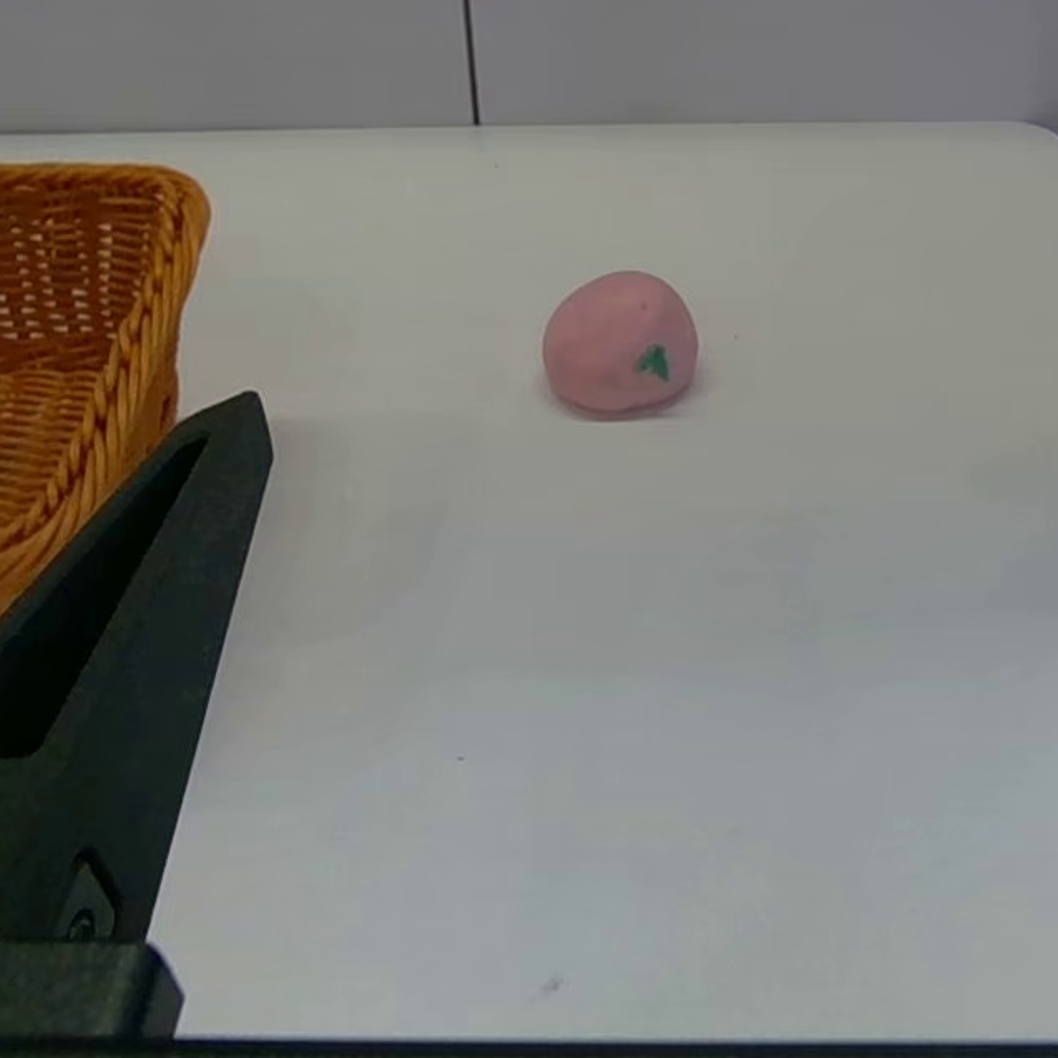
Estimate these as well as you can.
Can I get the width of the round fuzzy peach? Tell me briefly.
The round fuzzy peach measures 2.4 inches across.
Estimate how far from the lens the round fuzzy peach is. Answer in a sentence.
The camera depth at the round fuzzy peach is 16.1 inches.
